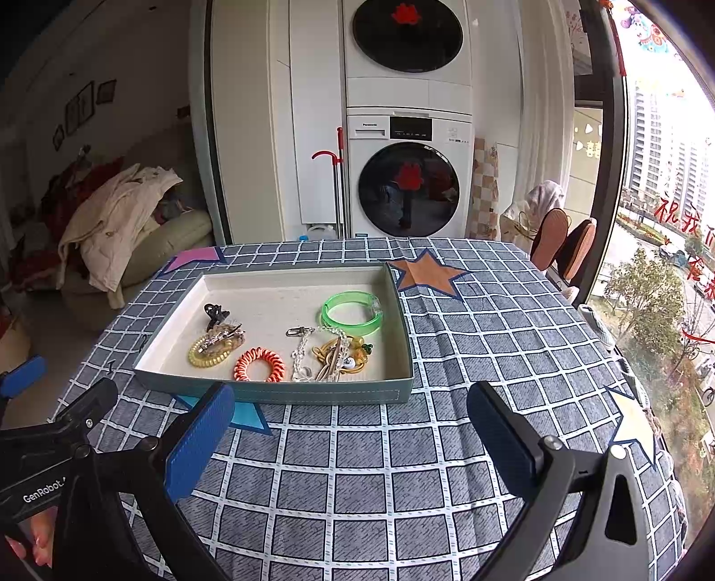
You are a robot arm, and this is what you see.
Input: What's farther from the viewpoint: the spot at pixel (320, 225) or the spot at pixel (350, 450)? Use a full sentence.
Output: Of the spot at pixel (320, 225) and the spot at pixel (350, 450), the more remote from the camera is the spot at pixel (320, 225).
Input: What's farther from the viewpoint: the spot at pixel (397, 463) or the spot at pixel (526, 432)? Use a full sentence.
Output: Of the spot at pixel (397, 463) and the spot at pixel (526, 432), the more remote from the camera is the spot at pixel (397, 463).
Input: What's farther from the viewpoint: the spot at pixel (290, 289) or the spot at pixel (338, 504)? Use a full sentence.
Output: Of the spot at pixel (290, 289) and the spot at pixel (338, 504), the more remote from the camera is the spot at pixel (290, 289).
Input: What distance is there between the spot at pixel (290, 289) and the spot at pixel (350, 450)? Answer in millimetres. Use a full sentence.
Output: Going straight from the spot at pixel (290, 289) to the spot at pixel (350, 450) covers 252 millimetres.
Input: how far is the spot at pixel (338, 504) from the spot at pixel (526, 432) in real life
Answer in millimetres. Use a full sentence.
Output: A straight line from the spot at pixel (526, 432) to the spot at pixel (338, 504) would be 158 millimetres long.
